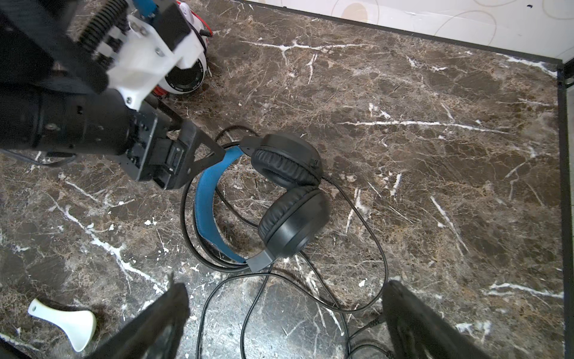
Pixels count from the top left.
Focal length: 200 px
Depth reading at the spot at pixel (505, 63), in inches? Number only.
=> 14.6
From the camera's point of view, is the spot at pixel (318, 300) or the spot at pixel (481, 86) farther away?
=> spot at pixel (481, 86)
Depth to the spot at pixel (227, 32), please. In inches, please. Number only.
=> 17.4
The spot at pixel (62, 248) further away than the spot at pixel (371, 297)? Answer yes or no.
=> Yes.
Along the viewing direction, how far away is the spot at pixel (218, 106), in inches? Number only.
=> 15.3
So how far is the spot at pixel (218, 106) from the spot at pixel (318, 300), in inches? Number only.
=> 14.0
Roughly how far is the spot at pixel (371, 297) from the spot at pixel (62, 248) in the actual scene, in inches? Number only.
=> 19.5
